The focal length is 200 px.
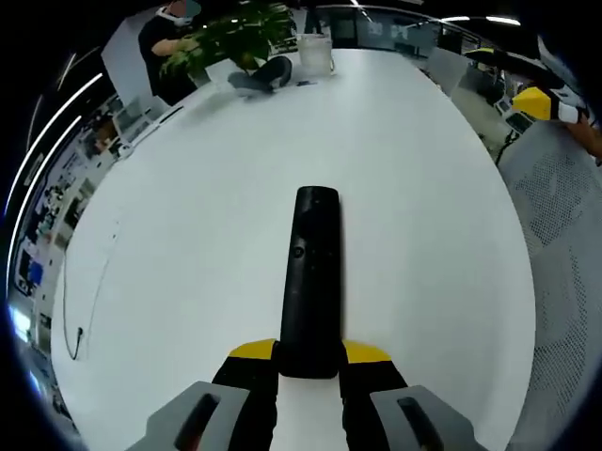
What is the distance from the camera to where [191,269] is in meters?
0.170

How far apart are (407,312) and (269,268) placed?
114 millimetres

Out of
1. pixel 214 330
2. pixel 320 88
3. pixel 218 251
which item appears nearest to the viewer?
pixel 214 330

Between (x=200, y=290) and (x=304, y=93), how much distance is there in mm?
420

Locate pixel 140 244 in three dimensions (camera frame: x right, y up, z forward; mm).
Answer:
(-236, -4, 200)

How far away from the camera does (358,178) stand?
19.6 cm

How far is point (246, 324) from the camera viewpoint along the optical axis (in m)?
0.139

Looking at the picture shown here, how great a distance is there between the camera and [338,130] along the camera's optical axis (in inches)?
9.72

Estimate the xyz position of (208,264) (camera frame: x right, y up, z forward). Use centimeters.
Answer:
(-9.7, -2.2, 17.0)

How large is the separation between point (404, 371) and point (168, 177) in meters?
0.402

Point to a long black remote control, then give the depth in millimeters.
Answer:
[310, 272], 123 millimeters

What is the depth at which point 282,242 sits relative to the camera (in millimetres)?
170

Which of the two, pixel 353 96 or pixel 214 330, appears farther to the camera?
pixel 353 96

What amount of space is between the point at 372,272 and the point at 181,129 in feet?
1.841

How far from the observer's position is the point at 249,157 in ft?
0.790

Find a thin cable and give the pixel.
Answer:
(79, 333)

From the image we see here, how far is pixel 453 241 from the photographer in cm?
14.7

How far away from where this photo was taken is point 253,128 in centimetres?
28.6

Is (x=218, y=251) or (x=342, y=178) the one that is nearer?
(x=218, y=251)

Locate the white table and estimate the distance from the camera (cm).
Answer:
(188, 187), 23.5 cm
